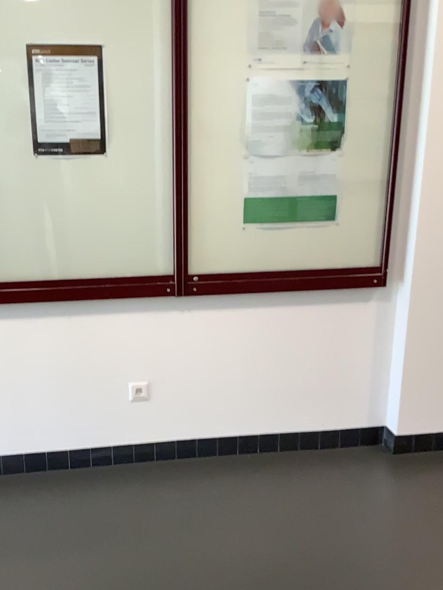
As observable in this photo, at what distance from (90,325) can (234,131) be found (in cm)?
100

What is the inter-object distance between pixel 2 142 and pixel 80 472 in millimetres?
1455

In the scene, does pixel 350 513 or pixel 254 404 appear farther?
pixel 254 404

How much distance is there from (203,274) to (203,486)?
915 mm

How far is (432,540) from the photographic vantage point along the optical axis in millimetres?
2718

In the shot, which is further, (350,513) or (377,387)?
(377,387)

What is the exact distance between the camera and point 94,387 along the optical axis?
3141 mm

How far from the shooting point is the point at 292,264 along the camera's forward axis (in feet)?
10.4

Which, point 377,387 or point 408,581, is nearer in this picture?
point 408,581

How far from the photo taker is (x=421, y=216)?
3.16m

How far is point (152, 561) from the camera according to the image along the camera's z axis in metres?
2.54

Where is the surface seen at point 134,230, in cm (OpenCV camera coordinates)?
(-36, -27, 299)

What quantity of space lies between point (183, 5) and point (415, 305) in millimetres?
1577

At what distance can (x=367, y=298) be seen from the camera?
3315mm

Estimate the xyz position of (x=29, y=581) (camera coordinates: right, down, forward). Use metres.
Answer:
(-0.66, 0.99, 2.41)

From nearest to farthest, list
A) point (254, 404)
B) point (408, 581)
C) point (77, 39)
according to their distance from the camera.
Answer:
point (408, 581) → point (77, 39) → point (254, 404)

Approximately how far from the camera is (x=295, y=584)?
7.96ft

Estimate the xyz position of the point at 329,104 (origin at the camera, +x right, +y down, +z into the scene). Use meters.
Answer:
(0.44, -0.77, 3.02)

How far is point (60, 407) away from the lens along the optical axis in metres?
3.13

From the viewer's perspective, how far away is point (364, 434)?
3.48 metres

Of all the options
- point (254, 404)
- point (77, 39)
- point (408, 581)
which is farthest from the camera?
point (254, 404)

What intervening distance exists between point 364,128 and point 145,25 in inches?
38.6

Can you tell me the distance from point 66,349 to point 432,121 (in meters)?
1.79
